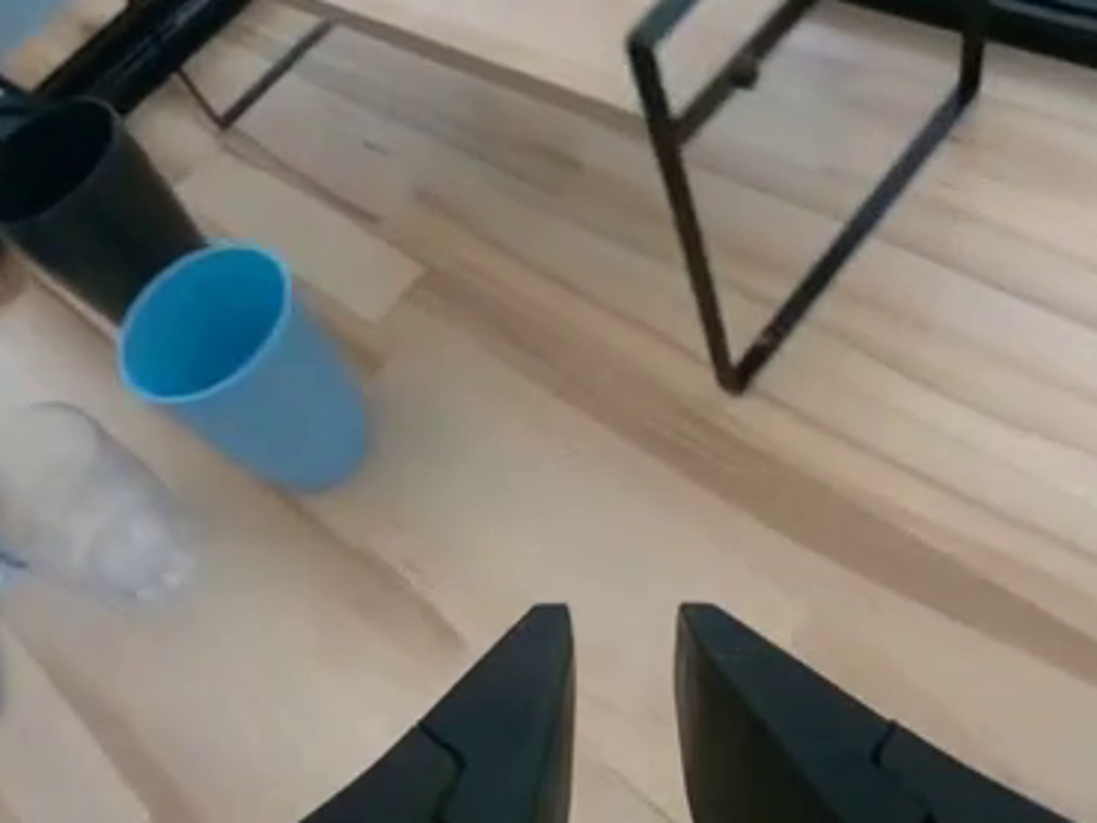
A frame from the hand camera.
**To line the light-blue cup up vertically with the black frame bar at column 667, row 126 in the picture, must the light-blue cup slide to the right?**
yes

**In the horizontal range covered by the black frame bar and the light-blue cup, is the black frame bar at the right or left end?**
right

